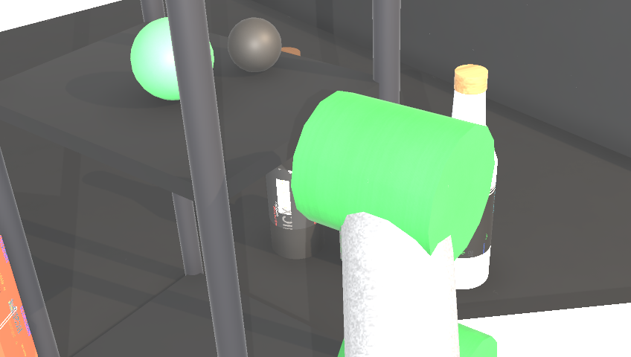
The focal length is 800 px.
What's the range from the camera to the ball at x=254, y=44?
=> Looks like 57.4 cm.
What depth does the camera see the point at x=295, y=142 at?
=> Depth: 51.2 cm.
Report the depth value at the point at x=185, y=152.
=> I'd say 49.9 cm.
